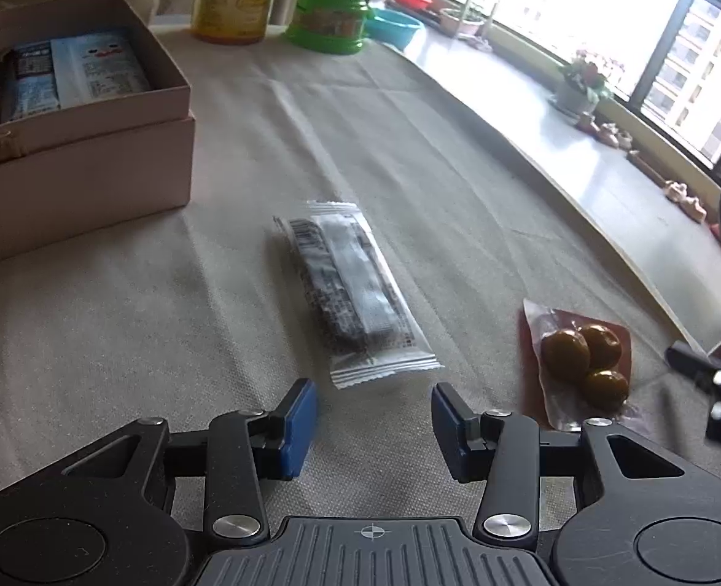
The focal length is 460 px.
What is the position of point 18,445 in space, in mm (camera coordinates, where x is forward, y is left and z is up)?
(121, 118, -53)

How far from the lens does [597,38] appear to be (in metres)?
2.327

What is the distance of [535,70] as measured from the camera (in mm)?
2664

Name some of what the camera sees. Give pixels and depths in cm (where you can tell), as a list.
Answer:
- blue-and-white packet (75, 70): 19.4 cm
- pink box (62, 166): 16.0 cm
- worktop (431, 147): 33.4 cm
- clear wrapper (357, 295)

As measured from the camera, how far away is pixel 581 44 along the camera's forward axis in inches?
95.97

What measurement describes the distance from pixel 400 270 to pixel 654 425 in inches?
6.25

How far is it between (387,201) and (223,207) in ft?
0.315

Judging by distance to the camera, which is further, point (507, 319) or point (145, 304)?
point (507, 319)

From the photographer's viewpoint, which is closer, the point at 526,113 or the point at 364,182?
the point at 364,182

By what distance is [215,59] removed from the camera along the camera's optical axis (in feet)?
1.161

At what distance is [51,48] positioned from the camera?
19.1 cm

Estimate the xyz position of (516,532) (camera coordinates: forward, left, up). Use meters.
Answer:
(0.061, -0.023, -0.036)

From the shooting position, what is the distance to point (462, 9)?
2.777 meters

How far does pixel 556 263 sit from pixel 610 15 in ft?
9.637

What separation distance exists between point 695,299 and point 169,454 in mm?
1851

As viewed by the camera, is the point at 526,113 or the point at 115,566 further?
the point at 526,113

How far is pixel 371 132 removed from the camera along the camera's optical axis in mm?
326

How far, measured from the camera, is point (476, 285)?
0.238 m
